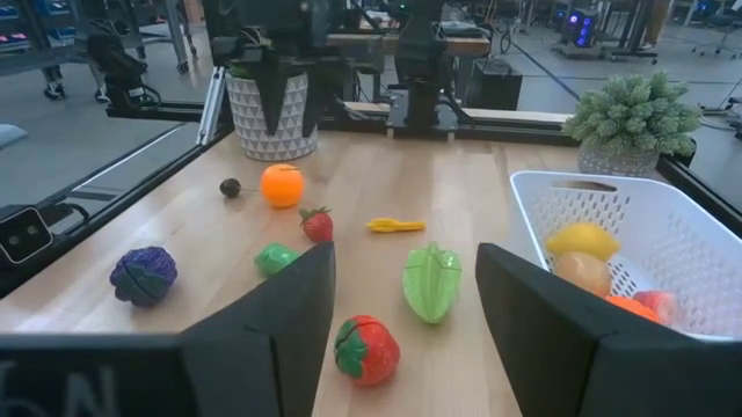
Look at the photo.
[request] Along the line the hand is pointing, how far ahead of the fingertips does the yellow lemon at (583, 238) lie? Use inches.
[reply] 8.8
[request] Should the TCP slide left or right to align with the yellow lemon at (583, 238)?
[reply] right
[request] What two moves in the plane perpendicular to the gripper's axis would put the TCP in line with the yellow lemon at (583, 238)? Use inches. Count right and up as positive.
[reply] (7.5, -3.8)
